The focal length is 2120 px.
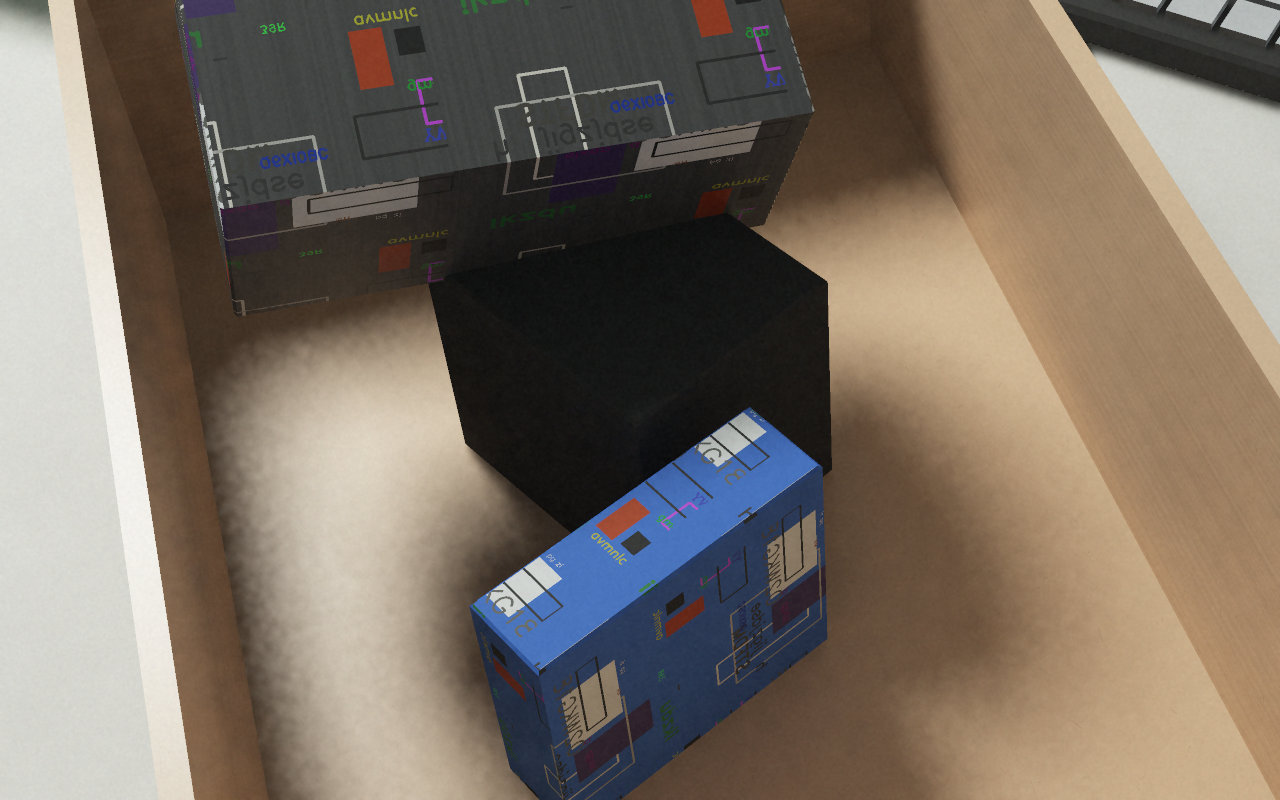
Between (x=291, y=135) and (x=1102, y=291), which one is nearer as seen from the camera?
(x=291, y=135)

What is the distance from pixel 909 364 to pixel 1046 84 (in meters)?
0.106

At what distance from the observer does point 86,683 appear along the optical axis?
1.938 feet

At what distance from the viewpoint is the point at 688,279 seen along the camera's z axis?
1.824 feet

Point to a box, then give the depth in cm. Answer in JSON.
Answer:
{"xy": [633, 357], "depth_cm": 54.0}

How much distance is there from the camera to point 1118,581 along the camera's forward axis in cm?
58.0

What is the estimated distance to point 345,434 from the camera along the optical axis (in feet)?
2.092

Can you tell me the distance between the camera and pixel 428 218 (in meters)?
0.528

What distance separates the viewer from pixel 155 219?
669 mm

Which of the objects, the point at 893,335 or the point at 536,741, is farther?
the point at 893,335

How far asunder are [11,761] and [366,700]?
0.098 meters

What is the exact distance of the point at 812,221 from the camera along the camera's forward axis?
67.9cm

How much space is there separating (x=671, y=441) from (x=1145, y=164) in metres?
0.136

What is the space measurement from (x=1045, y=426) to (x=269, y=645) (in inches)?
9.07

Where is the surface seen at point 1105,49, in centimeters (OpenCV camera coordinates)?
(15.9, -12.0, 72.5)

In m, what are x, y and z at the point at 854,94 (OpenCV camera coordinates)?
(0.072, -0.103, 0.716)

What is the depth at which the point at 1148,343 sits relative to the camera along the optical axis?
539mm

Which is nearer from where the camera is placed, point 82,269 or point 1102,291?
point 1102,291
